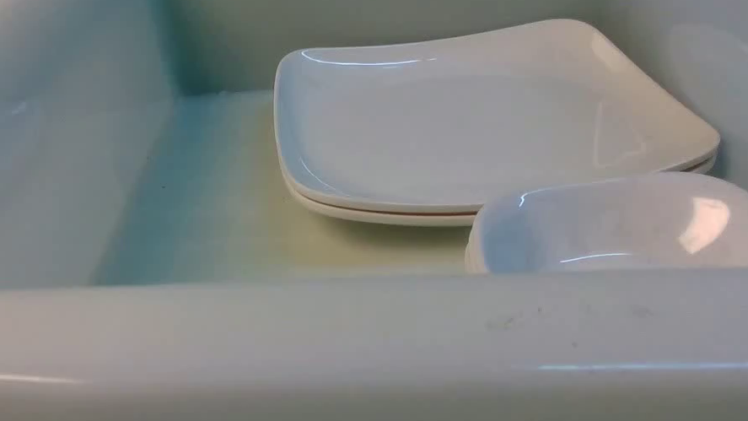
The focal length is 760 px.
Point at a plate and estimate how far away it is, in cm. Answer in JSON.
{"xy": [432, 126], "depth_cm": 47.0}
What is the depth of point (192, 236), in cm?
43.6
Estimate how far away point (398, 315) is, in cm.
13.7
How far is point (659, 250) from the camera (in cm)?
32.6
